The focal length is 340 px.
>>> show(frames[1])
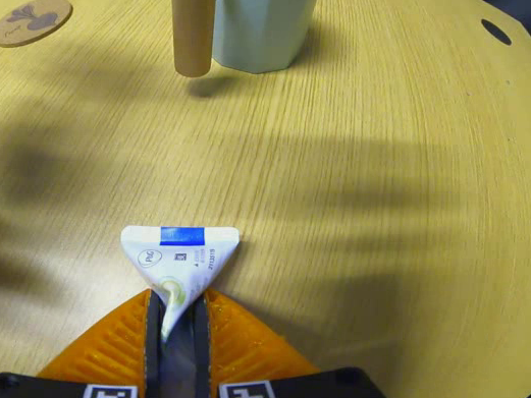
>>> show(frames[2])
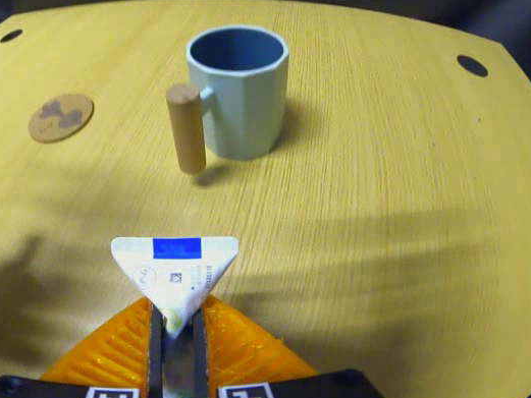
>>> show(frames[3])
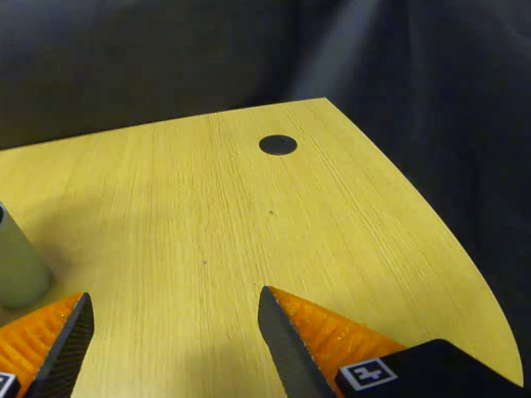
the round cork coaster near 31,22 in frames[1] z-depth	18.5 cm
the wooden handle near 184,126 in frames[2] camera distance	20.2 cm
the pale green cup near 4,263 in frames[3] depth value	19.2 cm
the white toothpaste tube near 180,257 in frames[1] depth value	13.3 cm
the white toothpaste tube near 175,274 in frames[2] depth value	12.9 cm
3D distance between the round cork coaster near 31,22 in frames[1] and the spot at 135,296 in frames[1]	26.8 cm
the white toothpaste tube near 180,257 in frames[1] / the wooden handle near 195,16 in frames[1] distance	12.9 cm
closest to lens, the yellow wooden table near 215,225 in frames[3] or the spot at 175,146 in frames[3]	the yellow wooden table near 215,225 in frames[3]
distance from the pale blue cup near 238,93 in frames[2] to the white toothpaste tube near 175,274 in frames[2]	14.5 cm
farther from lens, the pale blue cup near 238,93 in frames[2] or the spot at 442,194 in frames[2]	the spot at 442,194 in frames[2]
